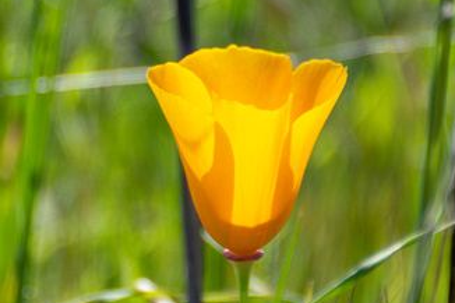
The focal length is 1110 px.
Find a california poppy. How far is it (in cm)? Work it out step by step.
Position in the image: (246, 134)
Edge pixels: (240, 254), (249, 48)
Span in the image = √((249 - 240)² + (254 - 48)²) = 206 px
Actual span ≈ 4.0 cm
Distance = focal length · actual span / span in the image = 1110 · 4.0 / 206 = 21.6 cm
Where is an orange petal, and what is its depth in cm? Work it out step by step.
Position in the image: (253, 157)
Edge pixels: (235, 252), (253, 106)
Span in the image = √((253 - 235)² + (252 - 106)²) = 147 px
Actual span ≈ 2.8 cm
Distance = focal length · actual span / span in the image = 1110 · 2.8 / 147 = 21.1 cm
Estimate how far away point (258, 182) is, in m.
0.215
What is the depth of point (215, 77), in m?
0.221
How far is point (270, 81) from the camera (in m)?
0.219
